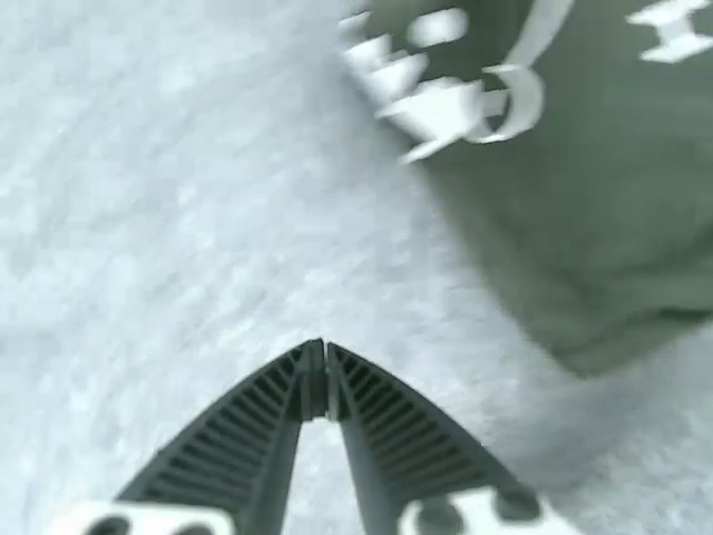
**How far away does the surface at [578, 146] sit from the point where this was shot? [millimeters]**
Around 203 millimetres.

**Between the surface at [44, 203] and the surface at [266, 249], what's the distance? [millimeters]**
Around 103 millimetres.

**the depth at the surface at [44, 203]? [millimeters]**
Around 227 millimetres.

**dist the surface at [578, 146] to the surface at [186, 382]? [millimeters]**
Around 202 millimetres.

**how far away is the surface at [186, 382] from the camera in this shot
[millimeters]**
Around 239 millimetres.

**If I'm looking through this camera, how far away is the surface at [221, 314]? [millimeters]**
Around 231 millimetres.

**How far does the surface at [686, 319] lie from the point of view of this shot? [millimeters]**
Around 213 millimetres.

